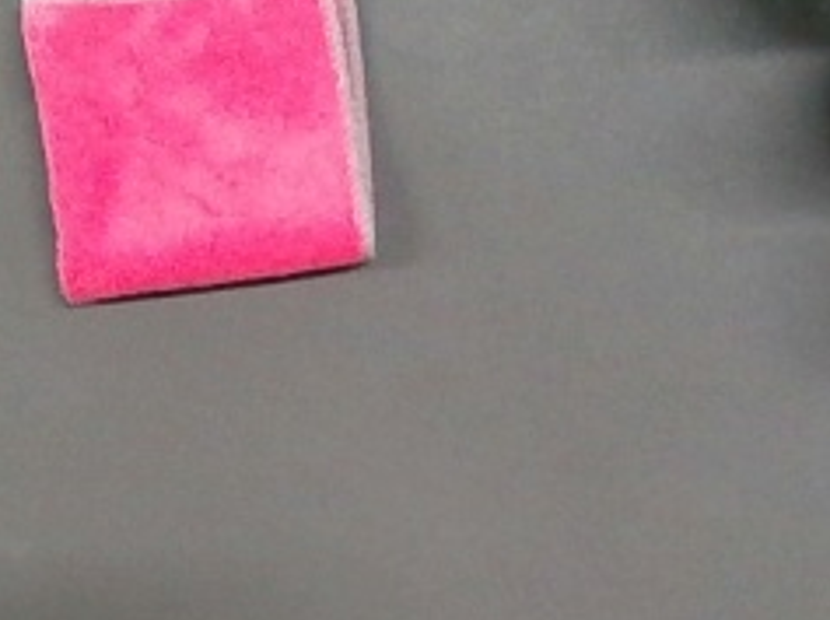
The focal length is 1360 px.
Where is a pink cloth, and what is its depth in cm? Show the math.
Position in the image: (197, 75)
Endpoints: (44, 139), (364, 99)
Size in pixels = √((364 - 44)² + (139 - 99)²) = 322 px
Real size ≈ 12.1 cm
Distance = focal length · real size / size in pixels = 1360 · 12.1 / 322 = 51.1 cm
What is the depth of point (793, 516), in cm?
55.4
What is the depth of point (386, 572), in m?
0.560
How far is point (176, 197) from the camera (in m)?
0.513
